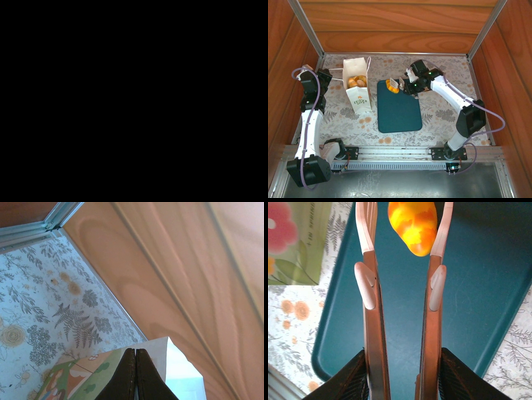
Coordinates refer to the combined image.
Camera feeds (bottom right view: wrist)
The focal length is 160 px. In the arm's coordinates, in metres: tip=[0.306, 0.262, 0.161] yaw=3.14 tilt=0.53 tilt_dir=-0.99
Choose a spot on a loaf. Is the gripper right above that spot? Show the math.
Loaf: at (413, 226)
Spot straight below the gripper: (403, 356)
Gap right in the image: about -0.017 m, after correcting for the viewing angle (in raw pixels, the point is right of the landing spot)
Gap up in the image: about 0.121 m
Image right, in the arm's axes = (cos(yaw), sin(yaw)) = (cos(3.14), sin(3.14)) = (-1.000, 0.002)
Image up, in the arm's axes = (-sin(yaw), cos(yaw)) = (-0.002, -1.000)
Move = gap right * image right + gap up * image up = -0.017 * (-1.000, 0.002) + 0.121 * (-0.002, -1.000) = (0.017, -0.121) m
New position = tip + move = (0.306, 0.262) + (0.017, -0.121) = (0.323, 0.141) m
Distance to move = sqrt(0.017^2 + (-0.121)^2) = 0.122 m
Lined up (within 0.02 m)? 0.122 >= 0.02, so no
